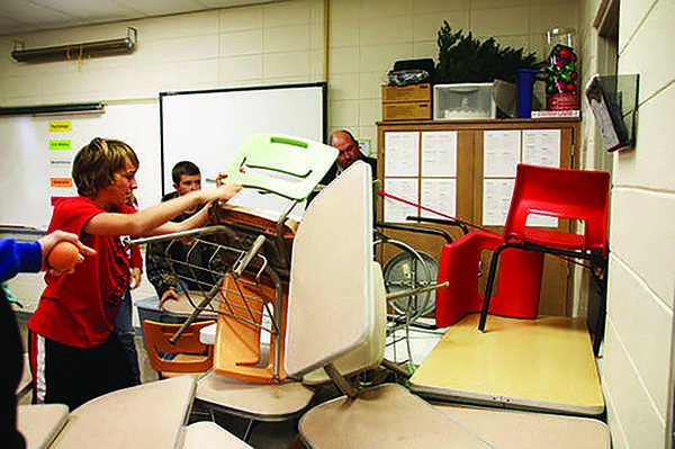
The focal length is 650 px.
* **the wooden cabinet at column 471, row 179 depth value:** 351 centimetres
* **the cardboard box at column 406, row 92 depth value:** 353 centimetres
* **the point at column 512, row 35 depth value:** 383 centimetres
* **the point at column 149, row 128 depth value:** 473 centimetres
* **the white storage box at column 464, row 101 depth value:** 351 centimetres
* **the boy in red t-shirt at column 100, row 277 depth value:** 222 centimetres
